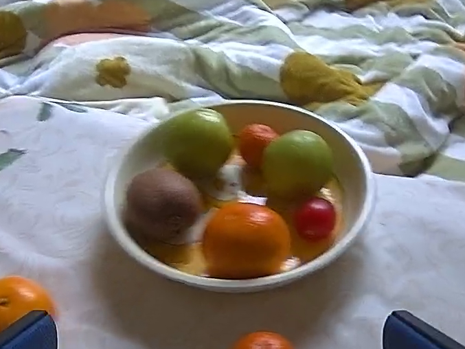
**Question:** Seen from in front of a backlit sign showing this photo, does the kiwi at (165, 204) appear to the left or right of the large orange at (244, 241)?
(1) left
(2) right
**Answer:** 1

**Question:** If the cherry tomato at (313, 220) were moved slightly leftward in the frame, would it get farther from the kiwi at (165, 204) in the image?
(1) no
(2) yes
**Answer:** 1

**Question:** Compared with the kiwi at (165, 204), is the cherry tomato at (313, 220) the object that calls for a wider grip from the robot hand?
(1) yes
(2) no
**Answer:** 2

